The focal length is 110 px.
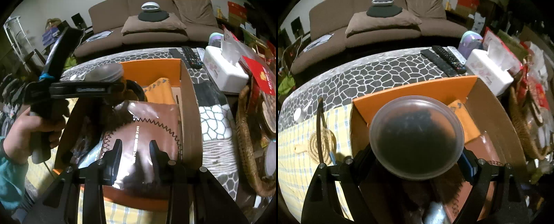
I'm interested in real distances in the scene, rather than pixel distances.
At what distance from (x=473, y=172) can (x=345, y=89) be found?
0.326 m

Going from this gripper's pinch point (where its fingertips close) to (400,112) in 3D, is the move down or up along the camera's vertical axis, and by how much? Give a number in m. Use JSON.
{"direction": "up", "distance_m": 0.034}

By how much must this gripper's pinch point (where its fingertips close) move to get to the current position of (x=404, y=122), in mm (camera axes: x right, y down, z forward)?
(-9, -25, -42)

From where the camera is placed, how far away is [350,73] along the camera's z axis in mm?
285

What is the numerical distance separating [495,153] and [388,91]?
0.218 meters

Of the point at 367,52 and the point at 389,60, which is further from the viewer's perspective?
the point at 367,52

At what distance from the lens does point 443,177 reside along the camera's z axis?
0.406 ft

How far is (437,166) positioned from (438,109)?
0.051m

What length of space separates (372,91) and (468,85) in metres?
0.229

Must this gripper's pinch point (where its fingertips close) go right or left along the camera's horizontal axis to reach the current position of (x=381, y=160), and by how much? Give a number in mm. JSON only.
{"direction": "left", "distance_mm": 25}

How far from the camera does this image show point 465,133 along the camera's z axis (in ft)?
0.623

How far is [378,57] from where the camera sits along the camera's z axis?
0.338 metres

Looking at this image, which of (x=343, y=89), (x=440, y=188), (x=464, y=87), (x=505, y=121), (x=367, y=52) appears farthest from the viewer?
(x=367, y=52)

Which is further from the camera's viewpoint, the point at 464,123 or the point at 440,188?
the point at 464,123

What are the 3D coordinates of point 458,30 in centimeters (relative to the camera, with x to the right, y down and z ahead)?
(45.0, -84.5, 80.5)

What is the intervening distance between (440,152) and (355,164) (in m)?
0.069

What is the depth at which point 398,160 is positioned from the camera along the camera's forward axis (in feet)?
0.242

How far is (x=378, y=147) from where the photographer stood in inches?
3.06

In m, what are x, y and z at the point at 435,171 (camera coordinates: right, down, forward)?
(0.015, 0.045, 0.071)

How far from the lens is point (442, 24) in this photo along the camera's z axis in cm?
75.2

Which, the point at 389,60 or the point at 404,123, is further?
the point at 389,60

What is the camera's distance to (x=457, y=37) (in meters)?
0.864

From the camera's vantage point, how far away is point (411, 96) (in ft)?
0.351

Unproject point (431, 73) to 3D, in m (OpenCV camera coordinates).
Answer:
(0.052, -0.116, 0.313)

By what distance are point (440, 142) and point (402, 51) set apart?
0.391 metres

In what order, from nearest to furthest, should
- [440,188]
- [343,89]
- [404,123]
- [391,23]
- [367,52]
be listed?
[404,123] → [440,188] → [343,89] → [391,23] → [367,52]

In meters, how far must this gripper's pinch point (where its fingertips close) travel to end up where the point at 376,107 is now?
0.075
